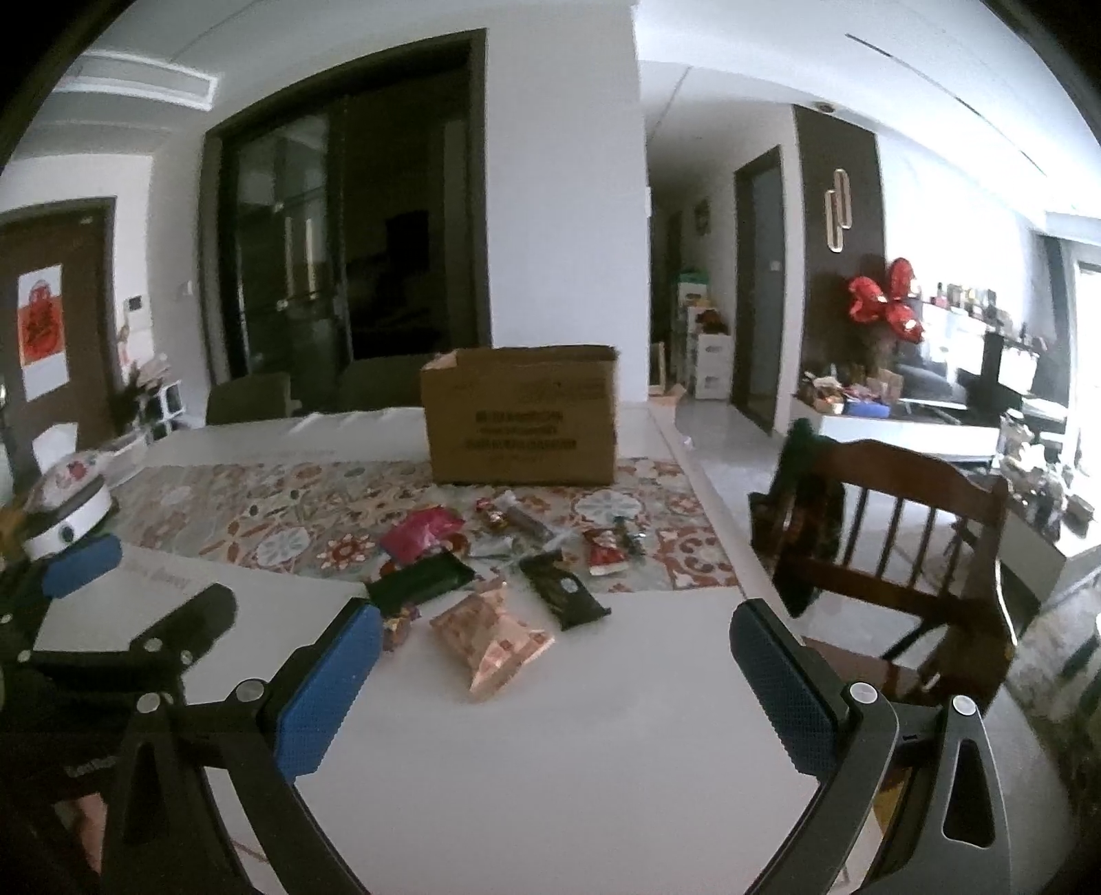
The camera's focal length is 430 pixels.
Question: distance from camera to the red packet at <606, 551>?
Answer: Relative to the camera, the red packet at <606, 551> sits at a depth of 36.8 cm.

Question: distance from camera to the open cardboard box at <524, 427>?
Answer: Relative to the camera, the open cardboard box at <524, 427> sits at a depth of 49.2 cm.

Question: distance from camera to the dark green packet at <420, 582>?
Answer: Relative to the camera, the dark green packet at <420, 582> sits at a depth of 34.1 cm.

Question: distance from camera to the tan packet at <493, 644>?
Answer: Relative to the camera, the tan packet at <493, 644> sits at a depth of 25.6 cm.

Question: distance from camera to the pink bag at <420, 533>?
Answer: Relative to the camera, the pink bag at <420, 533> sits at a depth of 39.9 cm.

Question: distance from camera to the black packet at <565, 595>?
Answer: Relative to the camera, the black packet at <565, 595> sits at a depth of 32.7 cm.

